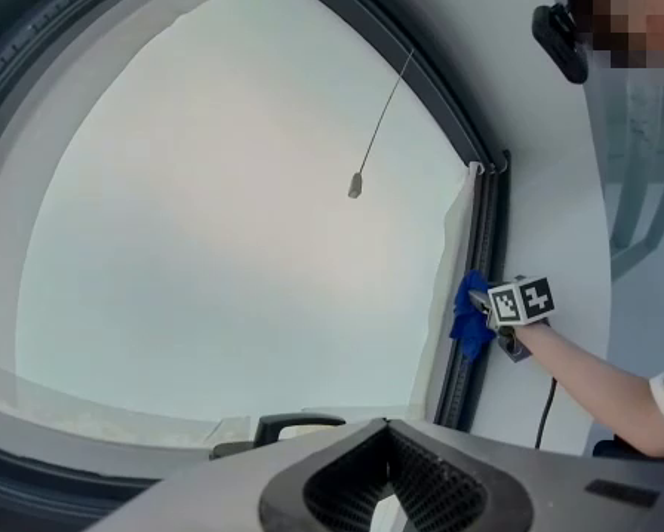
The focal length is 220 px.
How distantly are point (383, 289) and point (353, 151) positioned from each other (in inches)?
8.88

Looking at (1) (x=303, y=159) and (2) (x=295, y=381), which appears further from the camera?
(1) (x=303, y=159)

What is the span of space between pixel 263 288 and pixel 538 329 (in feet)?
1.243

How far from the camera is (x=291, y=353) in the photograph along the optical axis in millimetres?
266

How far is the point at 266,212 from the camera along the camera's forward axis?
0.873 feet

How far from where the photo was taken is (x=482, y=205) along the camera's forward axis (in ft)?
1.667

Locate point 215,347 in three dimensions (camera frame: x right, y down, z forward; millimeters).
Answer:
(-125, 80, 221)

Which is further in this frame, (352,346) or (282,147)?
(352,346)

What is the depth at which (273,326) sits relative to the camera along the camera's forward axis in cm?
25.8

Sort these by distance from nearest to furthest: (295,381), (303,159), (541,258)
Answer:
(295,381) → (303,159) → (541,258)

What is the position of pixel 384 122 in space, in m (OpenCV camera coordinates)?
(0.086, -0.273, 0.390)

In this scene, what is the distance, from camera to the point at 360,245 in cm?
34.1

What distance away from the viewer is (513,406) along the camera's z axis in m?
0.301

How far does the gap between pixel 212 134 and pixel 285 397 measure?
31.7 centimetres

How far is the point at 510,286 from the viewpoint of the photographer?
10.02 inches

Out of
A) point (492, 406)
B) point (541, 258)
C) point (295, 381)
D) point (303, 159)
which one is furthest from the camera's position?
point (541, 258)

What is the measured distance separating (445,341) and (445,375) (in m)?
0.078

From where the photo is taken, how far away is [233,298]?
23.8 cm

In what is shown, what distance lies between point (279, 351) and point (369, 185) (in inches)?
11.02

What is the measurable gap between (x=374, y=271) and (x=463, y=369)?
0.297 m

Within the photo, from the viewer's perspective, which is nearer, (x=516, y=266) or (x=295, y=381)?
(x=295, y=381)

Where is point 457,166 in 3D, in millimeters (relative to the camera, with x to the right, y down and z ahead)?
(320, -282, 531)

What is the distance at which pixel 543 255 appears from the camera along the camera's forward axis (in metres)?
0.378
